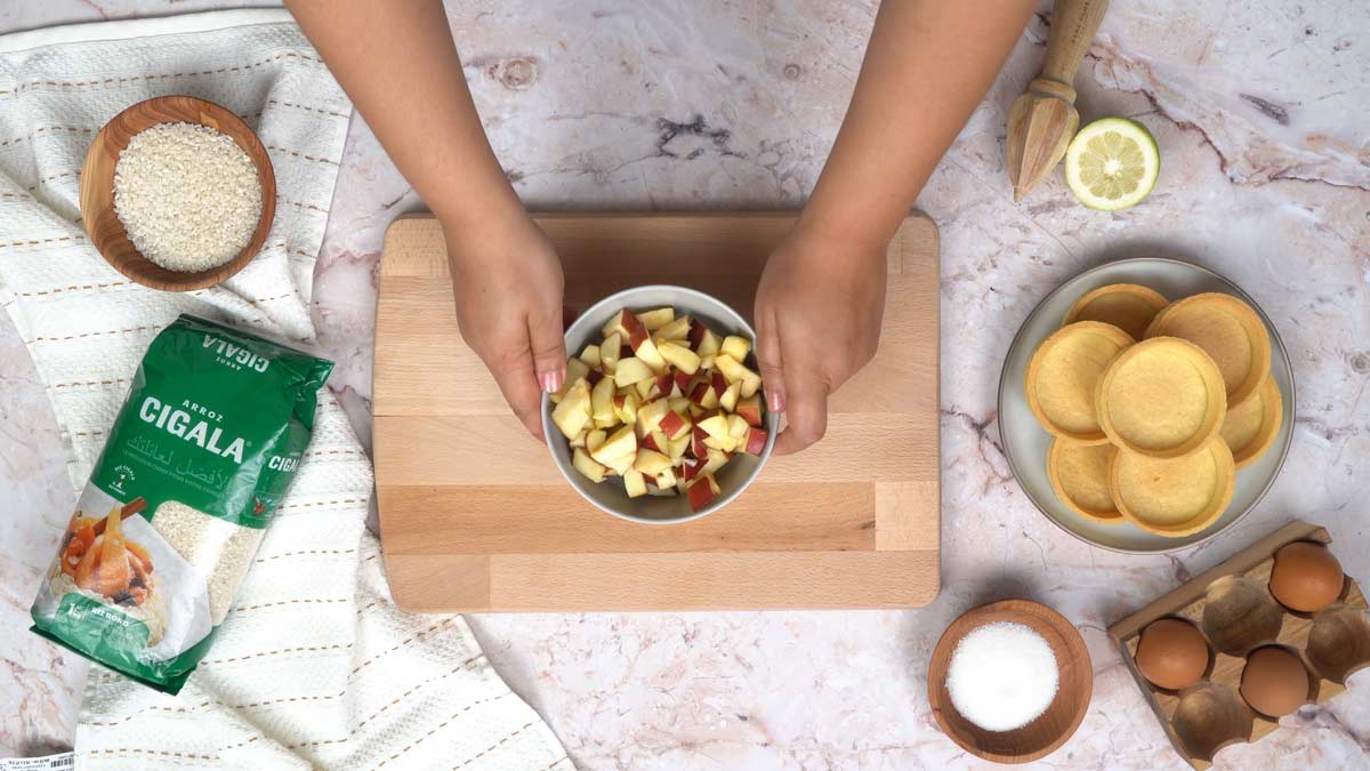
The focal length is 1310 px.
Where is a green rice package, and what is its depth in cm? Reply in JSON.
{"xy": [178, 499], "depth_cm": 78.0}
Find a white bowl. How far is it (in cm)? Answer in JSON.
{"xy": [614, 483], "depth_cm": 75.7}
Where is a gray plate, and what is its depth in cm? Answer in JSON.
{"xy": [1037, 439], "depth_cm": 80.1}
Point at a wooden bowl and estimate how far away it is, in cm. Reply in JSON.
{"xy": [104, 190], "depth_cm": 79.2}
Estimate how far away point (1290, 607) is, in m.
0.78
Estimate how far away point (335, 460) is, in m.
0.82
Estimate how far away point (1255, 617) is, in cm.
79.6
